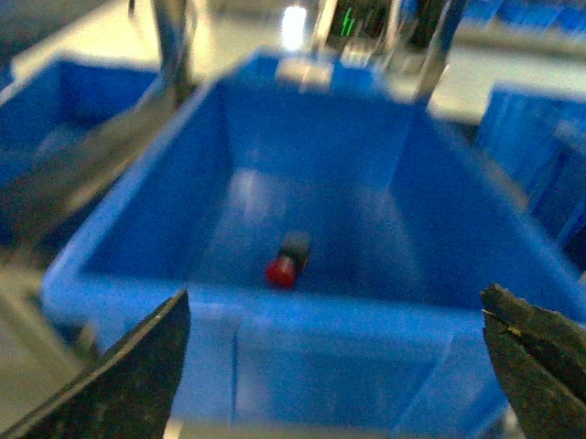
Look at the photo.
Euclidean distance, fingertips → the red-capped button at (287, 263)? (in inches) No need to be exact. Don't use digits. Fourteen inches.
